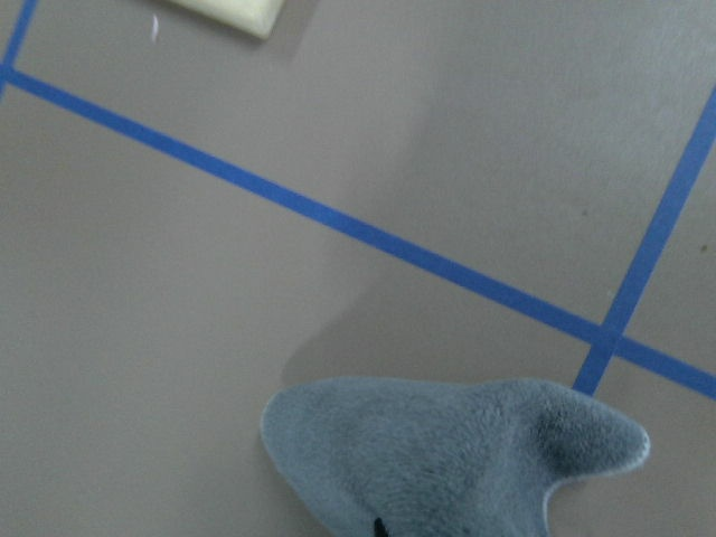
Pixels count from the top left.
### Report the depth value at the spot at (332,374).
266 mm

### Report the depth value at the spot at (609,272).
238 mm

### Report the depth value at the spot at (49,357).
305 mm

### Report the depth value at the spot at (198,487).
281 mm

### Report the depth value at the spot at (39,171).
311 mm

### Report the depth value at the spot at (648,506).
231 mm

